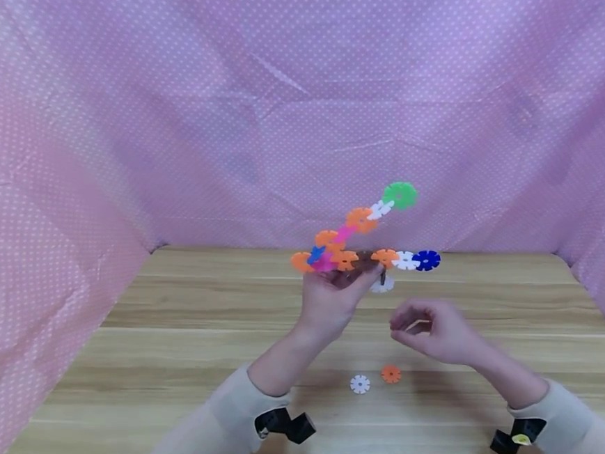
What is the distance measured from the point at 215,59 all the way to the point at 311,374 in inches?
23.65

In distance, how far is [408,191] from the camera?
296 millimetres

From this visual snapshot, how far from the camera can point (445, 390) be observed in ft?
1.609

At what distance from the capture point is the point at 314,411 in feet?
1.609

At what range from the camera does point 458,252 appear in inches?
29.75

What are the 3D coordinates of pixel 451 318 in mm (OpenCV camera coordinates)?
(197, 135, 400)

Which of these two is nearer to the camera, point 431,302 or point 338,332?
point 338,332

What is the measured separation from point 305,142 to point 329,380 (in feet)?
1.560

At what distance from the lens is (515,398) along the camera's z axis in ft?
1.144

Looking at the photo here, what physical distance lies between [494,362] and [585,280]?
47.7 centimetres

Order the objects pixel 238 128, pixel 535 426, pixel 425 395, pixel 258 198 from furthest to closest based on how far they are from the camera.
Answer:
pixel 258 198, pixel 238 128, pixel 425 395, pixel 535 426

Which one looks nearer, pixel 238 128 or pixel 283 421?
pixel 283 421

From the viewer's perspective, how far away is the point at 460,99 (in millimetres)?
497

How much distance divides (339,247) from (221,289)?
44.8 cm

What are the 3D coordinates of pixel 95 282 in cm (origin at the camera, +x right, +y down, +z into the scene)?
(-37.5, 11.5, 66.2)

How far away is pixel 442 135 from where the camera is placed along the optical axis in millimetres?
543

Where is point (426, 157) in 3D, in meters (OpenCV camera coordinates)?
(0.229, -0.145, 0.577)

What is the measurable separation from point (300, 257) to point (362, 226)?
84 mm

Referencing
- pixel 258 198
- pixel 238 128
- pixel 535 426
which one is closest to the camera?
pixel 535 426

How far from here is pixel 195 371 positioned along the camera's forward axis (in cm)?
58.0

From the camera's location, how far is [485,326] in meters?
0.561

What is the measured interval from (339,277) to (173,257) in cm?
54.1
